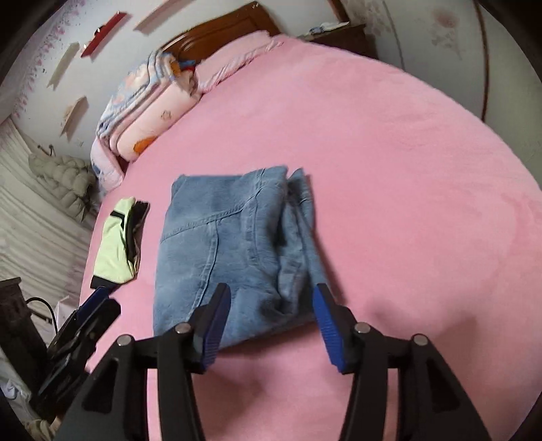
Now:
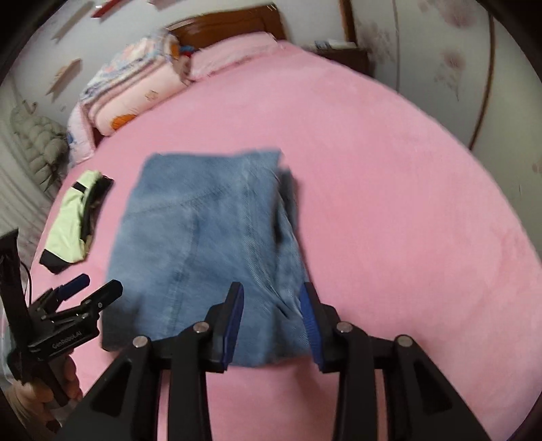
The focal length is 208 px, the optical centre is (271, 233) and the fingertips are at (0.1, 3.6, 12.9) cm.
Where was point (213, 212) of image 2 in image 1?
[231, 225]
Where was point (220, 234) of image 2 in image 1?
[237, 244]
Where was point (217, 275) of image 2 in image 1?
[234, 280]
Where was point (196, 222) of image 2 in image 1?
[217, 236]
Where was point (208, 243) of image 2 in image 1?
[227, 253]
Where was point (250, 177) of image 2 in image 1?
[258, 193]
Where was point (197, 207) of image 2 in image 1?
[217, 223]
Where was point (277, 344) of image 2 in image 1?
[287, 328]
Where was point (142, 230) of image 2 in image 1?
[175, 248]
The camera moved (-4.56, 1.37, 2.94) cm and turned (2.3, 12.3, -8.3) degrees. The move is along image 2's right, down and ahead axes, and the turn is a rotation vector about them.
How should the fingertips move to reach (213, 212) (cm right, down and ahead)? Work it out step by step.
Match in image 1: (231, 225)
Lens distortion: small
Corrected for the turn = (231, 225) rotated by (-2.3, -12.3, 8.3) degrees = (183, 224)
Disparity in x = 183 - 213 = -30 px
Pixels from centre = 183 - 271 = -88 px
Depth = (focal length × move right - pixels from centre × move ahead) / disparity = (208 × (-4.56) - (-88) × 2.94) / (-30) = (-948.48 - (-258.72)) / (-30) = -689.76 / (-30) = 23.0 cm
Right of the camera = (x - centre x) × depth / focal length = (213 - 271) × 23.0 / 208 = -6.4 cm
Down from the camera = (y - centre y) × depth / focal length = (212 - 233) × 23.0 / 208 = -2.3 cm
From the fingertips = (right, down, depth) - fingertips = (-6.4, -2.3, 23.0) - (0.1, 3.6, 12.9) = (-6.5, -5.9, 10.1) cm
Between the fingers? no
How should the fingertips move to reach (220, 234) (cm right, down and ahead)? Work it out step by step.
Match in image 1: (237, 244)
Lens distortion: small
Corrected for the turn = (237, 244) rotated by (-2.3, -12.3, 8.3) degrees = (187, 245)
Disparity in x = 187 - 220 = -33 px
Pixels from centre = 187 - 271 = -84 px
Depth = (focal length × move right - pixels from centre × move ahead) / disparity = (208 × (-4.56) - (-84) × 2.94) / (-33) = (-948.48 - (-246.96)) / (-33) = -701.52 / (-33) = 21.3 cm
Right of the camera = (x - centre x) × depth / focal length = (220 - 271) × 21.3 / 208 = -5.2 cm
Down from the camera = (y - centre y) × depth / focal length = (234 - 233) × 21.3 / 208 = 0.1 cm
From the fingertips = (right, down, depth) - fingertips = (-5.2, 0.1, 21.3) - (0.1, 3.6, 12.9) = (-5.3, -3.5, 8.4) cm
Between the fingers? no
